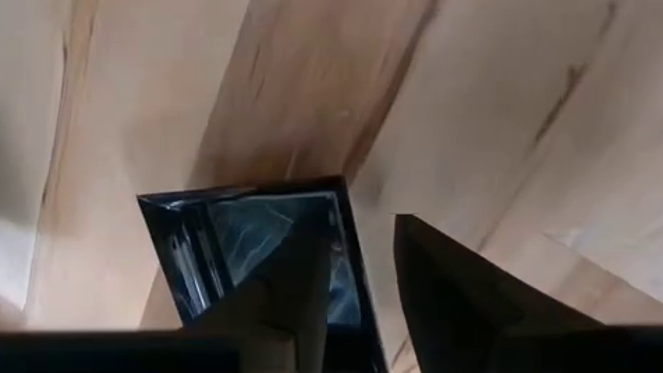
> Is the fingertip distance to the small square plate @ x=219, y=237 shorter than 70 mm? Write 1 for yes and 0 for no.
1
